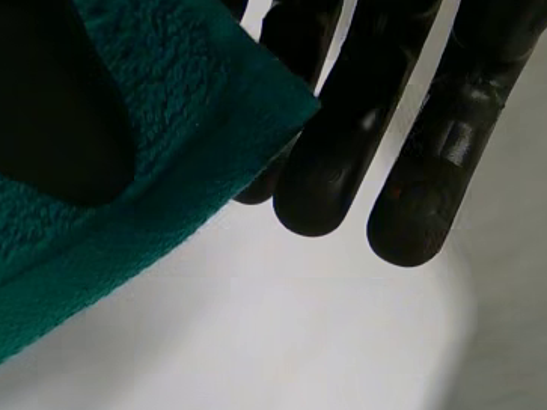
So which is further, the point at (344,364) or the point at (534,324)?
(A) the point at (344,364)
(B) the point at (534,324)
Answer: B
How far back is the point at (472,320) relative to the point at (255,225), as seen by the camera?
(A) 0.13 m
(B) 0.24 m
Answer: B
What depth would a depth sensor at the camera report for the point at (315,297)?
(A) 0.66 m
(B) 0.46 m
(C) 0.93 m
(D) 1.32 m
Answer: B
